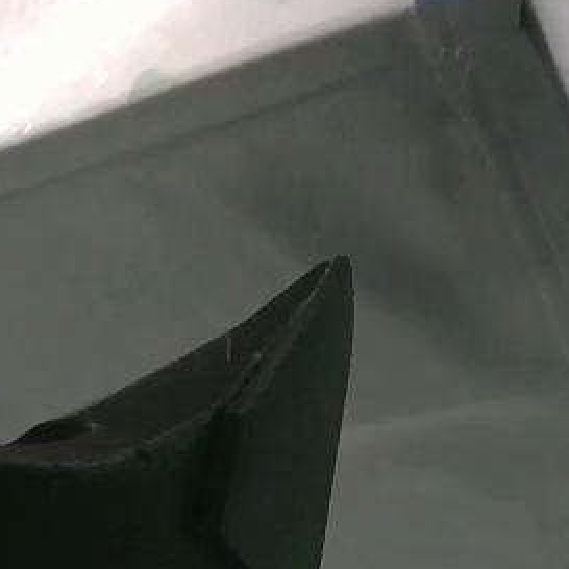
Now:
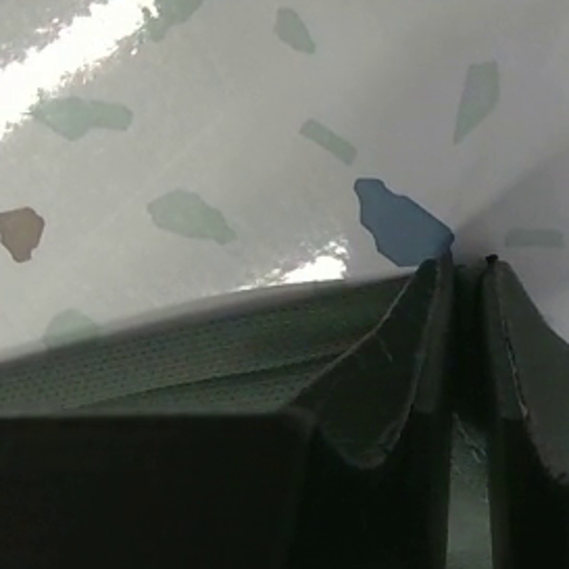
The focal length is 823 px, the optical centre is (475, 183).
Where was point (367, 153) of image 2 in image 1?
out of view
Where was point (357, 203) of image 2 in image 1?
out of view
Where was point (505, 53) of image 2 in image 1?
out of view
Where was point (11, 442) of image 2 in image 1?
on the gripper
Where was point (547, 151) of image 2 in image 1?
out of view
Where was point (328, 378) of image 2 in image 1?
on the gripper
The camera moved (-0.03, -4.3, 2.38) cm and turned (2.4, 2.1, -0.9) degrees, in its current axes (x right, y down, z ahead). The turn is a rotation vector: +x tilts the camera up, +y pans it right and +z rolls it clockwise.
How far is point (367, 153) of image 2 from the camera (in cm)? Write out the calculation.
Match in image 1: out of view, so can't triangulate
Estimated depth: about 14.4 cm
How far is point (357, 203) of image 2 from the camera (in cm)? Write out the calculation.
Match in image 1: out of view, so can't triangulate
Estimated depth: about 14.7 cm
